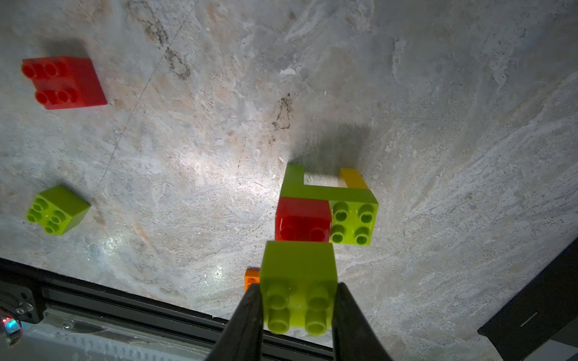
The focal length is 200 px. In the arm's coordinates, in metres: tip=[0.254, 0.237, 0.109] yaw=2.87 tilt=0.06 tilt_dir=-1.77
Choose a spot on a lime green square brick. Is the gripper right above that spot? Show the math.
Lime green square brick: at (299, 263)
Spot straight below the gripper: (295, 294)
Offset right in the image ≈ 0.001 m
Offset up in the image ≈ 0.019 m
Image right, in the arm's axes = (cos(yaw), sin(yaw)) = (cos(2.87), sin(2.87)) = (-0.963, 0.268)
Image up, in the arm's axes = (-sin(yaw), cos(yaw)) = (-0.268, -0.963)
Move = offset right × image right + offset up × image up = 0.001 × (-0.963, 0.268) + 0.019 × (-0.268, -0.963) = (-0.006, -0.018) m
Goal = tip + move = (0.254, 0.237) + (-0.006, -0.018) = (0.248, 0.219) m
Length of the move = √((-0.006)² + (-0.018)²) = 0.019 m
Lined up (within 0.02 m)? 0.019 < 0.02, so yes
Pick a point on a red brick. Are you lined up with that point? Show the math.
Red brick: at (301, 216)
Spot straight below the gripper: (295, 294)
Offset right in the image ≈ 0.003 m
Offset up in the image ≈ 0.023 m
Image right, in the arm's axes = (cos(yaw), sin(yaw)) = (cos(2.87), sin(2.87)) = (-0.963, 0.268)
Image up, in the arm's axes = (-sin(yaw), cos(yaw)) = (-0.268, -0.963)
Move = offset right × image right + offset up × image up = 0.003 × (-0.963, 0.268) + 0.023 × (-0.268, -0.963) = (-0.009, -0.021) m
Goal = tip + move = (0.254, 0.237) + (-0.009, -0.021) = (0.245, 0.216) m
Length of the move = √((-0.009)² + (-0.021)²) = 0.023 m
Lined up (within 0.02 m)? 0.023 ≥ 0.02, so no
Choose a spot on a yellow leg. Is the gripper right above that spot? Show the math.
Yellow leg: at (352, 178)
Spot straight below the gripper: (295, 294)
Offset right in the image ≈ 0.044 m
Offset up in the image ≈ 0.020 m
Image right, in the arm's axes = (cos(yaw), sin(yaw)) = (cos(2.87), sin(2.87)) = (-0.963, 0.268)
Image up, in the arm's axes = (-sin(yaw), cos(yaw)) = (-0.268, -0.963)
Move = offset right × image right + offset up × image up = 0.044 × (-0.963, 0.268) + 0.020 × (-0.268, -0.963) = (-0.048, -0.007) m
Goal = tip + move = (0.254, 0.237) + (-0.048, -0.007) = (0.206, 0.230) m
Length of the move = √((-0.048)² + (-0.007)²) = 0.049 m
Lined up (within 0.02 m)? 0.049 ≥ 0.02, so no
